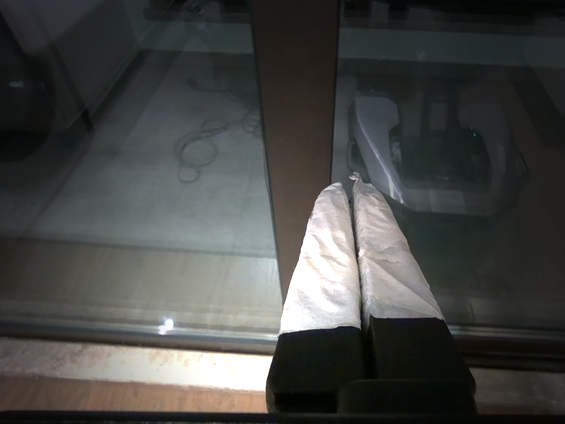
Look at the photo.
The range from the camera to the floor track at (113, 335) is 0.765 meters.
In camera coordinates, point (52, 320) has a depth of 0.789 meters.
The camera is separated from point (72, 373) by 0.740 meters.
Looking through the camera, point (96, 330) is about 0.770 meters away.
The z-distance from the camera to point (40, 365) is 0.757 meters.
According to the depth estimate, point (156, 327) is 0.760 meters from the camera.
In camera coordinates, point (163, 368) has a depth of 0.727 meters.
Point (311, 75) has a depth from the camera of 0.220 meters.
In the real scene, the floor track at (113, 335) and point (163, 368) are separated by 0.124 meters, point to point.
